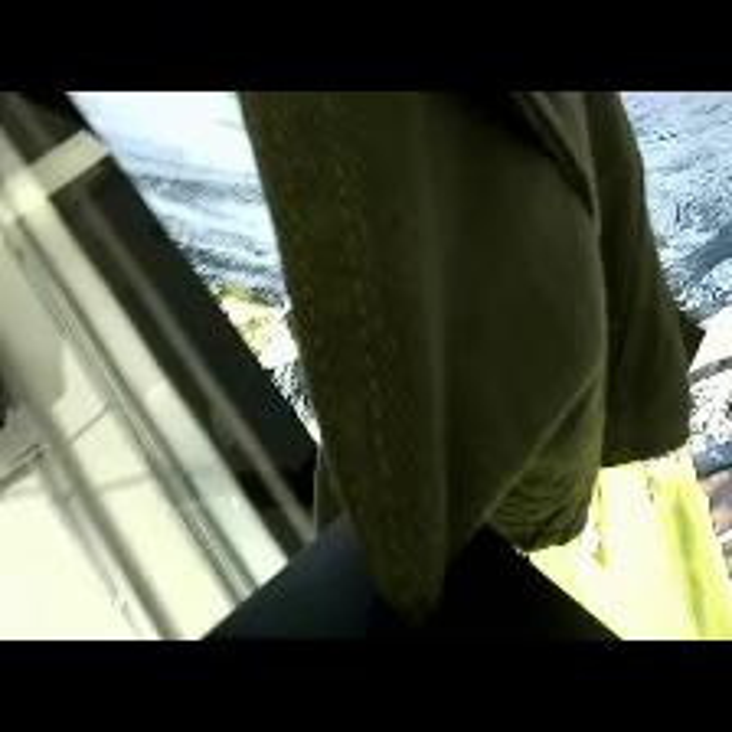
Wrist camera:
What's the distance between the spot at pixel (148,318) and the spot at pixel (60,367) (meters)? About 0.074 meters, straight-line.
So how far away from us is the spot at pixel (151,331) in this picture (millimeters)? I'd say 527 millimeters.
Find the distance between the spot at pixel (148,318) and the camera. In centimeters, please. That's 52.8 centimeters.
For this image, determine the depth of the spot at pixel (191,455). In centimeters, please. Roughly 52.2 centimeters.
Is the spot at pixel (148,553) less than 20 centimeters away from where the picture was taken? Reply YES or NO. NO
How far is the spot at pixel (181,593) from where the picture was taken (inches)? 20.4 inches from the camera.
